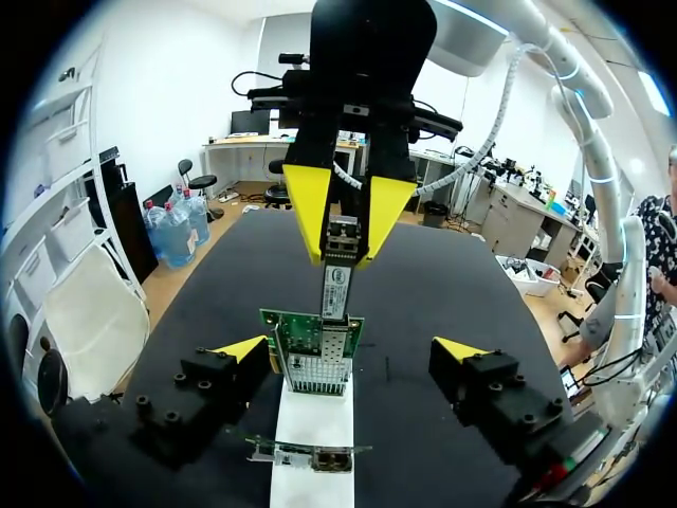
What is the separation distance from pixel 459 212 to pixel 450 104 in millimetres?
1421

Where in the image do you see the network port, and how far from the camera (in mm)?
[315,362], 159 mm

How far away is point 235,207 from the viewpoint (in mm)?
2263

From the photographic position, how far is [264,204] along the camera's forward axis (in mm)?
2387

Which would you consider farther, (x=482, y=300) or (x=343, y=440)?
(x=482, y=300)

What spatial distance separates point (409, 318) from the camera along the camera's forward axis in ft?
1.073

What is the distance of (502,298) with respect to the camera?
0.382 meters

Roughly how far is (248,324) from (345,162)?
2.145m

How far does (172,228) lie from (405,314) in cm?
165.2

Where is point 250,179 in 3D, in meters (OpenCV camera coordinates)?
(-1.472, -1.185, 2.944)

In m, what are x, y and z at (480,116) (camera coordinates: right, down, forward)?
(1.708, -1.837, 2.071)

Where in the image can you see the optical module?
[335,285]

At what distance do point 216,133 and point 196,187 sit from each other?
1.045 metres

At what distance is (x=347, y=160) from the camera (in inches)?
83.21

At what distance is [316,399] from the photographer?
0.206 metres

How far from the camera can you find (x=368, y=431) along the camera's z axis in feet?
0.611

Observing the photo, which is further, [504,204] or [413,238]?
[504,204]

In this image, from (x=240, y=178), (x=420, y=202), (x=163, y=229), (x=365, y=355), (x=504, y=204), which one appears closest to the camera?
(x=365, y=355)

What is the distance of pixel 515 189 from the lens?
1.707m
